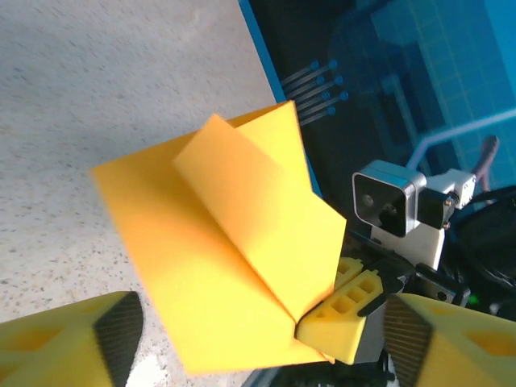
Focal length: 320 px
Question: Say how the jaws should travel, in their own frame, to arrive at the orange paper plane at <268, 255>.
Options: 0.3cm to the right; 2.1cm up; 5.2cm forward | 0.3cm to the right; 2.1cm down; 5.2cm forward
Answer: 0.3cm to the right; 2.1cm down; 5.2cm forward

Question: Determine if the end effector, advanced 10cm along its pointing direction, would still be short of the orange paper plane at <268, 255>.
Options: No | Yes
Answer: No

